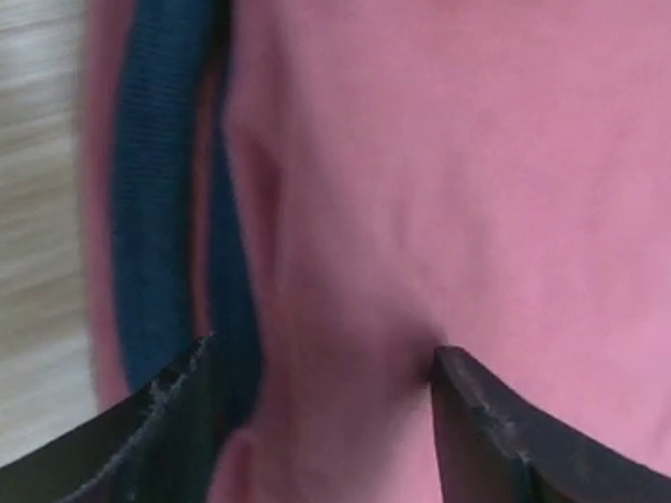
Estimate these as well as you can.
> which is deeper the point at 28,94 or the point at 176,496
the point at 28,94
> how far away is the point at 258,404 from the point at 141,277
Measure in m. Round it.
0.04 metres
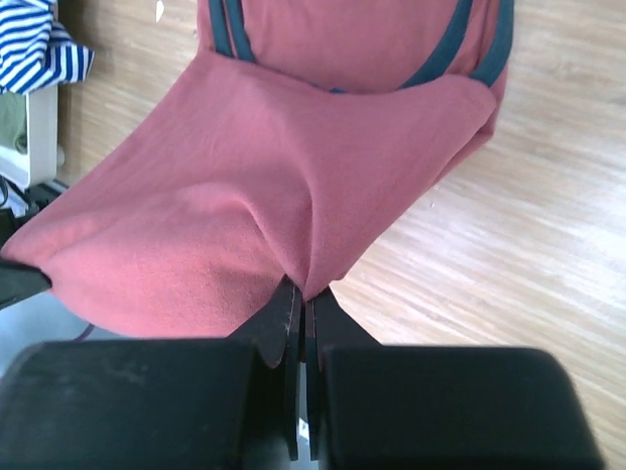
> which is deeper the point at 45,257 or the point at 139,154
the point at 139,154
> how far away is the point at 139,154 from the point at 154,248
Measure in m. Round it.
0.12 metres
